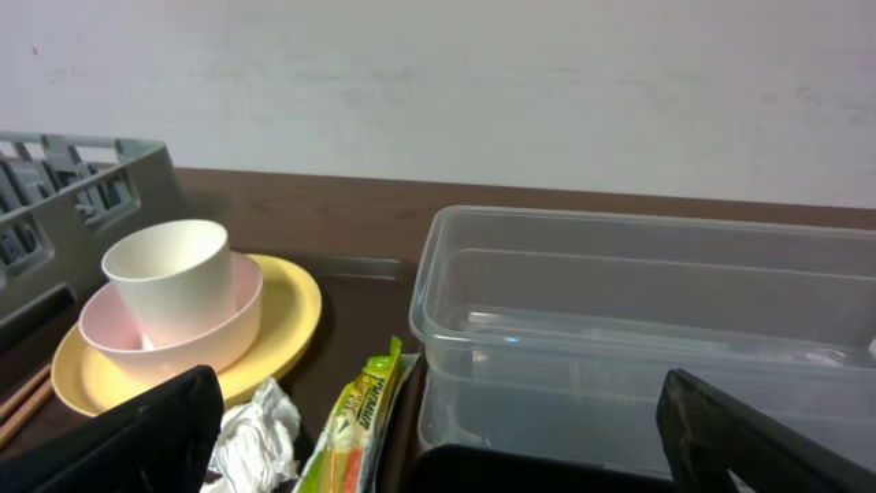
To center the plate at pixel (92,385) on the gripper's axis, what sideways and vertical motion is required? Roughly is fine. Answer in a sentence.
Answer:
The sideways and vertical offset from the gripper's axis to the plate at pixel (92,385) is 24 cm to the left and 14 cm down.
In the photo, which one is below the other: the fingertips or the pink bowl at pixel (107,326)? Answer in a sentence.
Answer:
The fingertips appear below the pink bowl at pixel (107,326) in the photo.
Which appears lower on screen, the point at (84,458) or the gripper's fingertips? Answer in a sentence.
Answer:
The point at (84,458) is lower in the image.
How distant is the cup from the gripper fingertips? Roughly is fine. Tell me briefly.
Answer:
About 24 cm straight-line.
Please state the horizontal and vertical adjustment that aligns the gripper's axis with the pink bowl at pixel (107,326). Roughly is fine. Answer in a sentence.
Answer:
Go 22 cm to the left and 10 cm down.
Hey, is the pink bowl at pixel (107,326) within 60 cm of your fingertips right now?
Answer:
Yes
